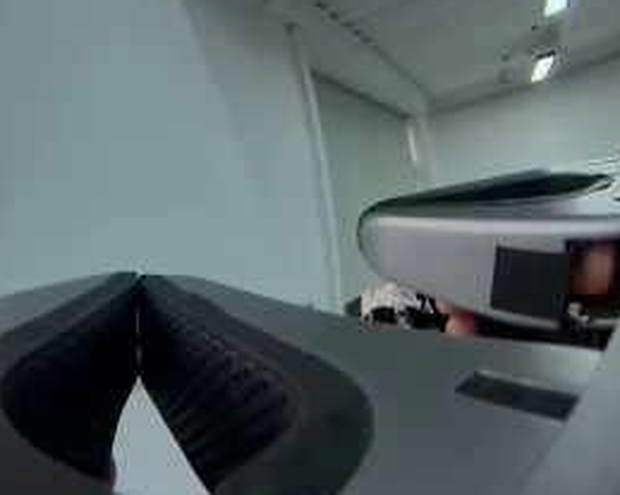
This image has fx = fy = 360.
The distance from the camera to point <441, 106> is 582.1 centimetres.
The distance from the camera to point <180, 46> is 127.2 centimetres.
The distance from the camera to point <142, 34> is 108.4 centimetres.
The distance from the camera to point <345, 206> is 319.0 centimetres.
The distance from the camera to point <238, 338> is 7.9 centimetres.
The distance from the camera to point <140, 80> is 108.6 centimetres.
